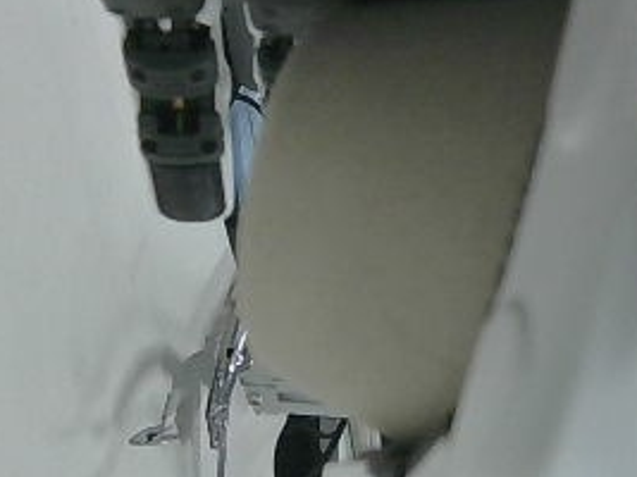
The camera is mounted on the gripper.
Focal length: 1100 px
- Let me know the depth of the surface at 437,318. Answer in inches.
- 3.8in or so.
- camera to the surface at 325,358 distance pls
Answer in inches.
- About 4.2in.
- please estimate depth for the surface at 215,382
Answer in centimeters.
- Looks like 62.1cm.
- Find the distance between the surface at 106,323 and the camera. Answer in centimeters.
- Depth: 52.2cm.
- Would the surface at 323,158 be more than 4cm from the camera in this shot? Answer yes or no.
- Yes.
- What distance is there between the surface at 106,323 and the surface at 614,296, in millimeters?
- Roughly 461mm in a straight line.
